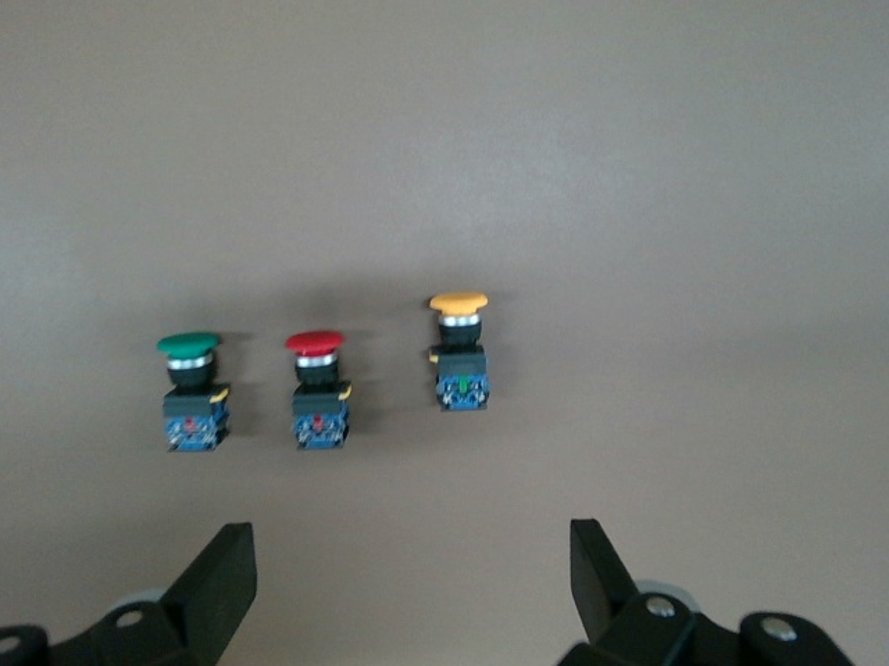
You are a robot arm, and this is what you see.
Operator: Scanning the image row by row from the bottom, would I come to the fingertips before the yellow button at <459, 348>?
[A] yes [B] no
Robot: A
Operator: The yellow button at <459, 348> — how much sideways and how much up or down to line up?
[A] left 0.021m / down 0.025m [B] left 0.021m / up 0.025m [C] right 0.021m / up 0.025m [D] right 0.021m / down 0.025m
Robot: C
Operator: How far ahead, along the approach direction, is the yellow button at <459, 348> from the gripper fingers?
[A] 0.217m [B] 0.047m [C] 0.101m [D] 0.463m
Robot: A
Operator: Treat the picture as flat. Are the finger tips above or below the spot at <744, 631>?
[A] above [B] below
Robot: A
